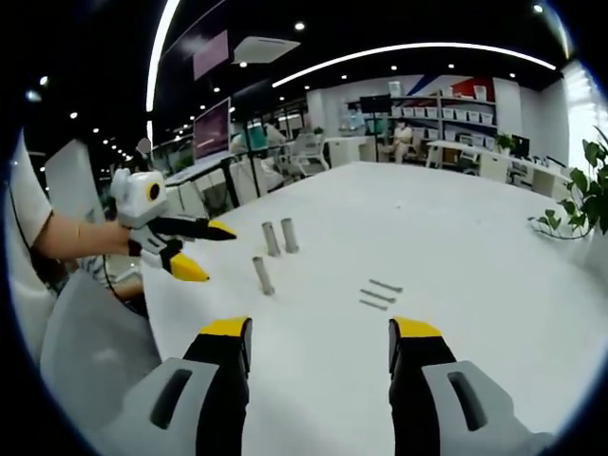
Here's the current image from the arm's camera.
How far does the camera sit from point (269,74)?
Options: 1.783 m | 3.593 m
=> 3.593 m
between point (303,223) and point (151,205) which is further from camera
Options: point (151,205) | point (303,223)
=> point (303,223)
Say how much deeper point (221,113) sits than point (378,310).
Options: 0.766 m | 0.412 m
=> 0.412 m
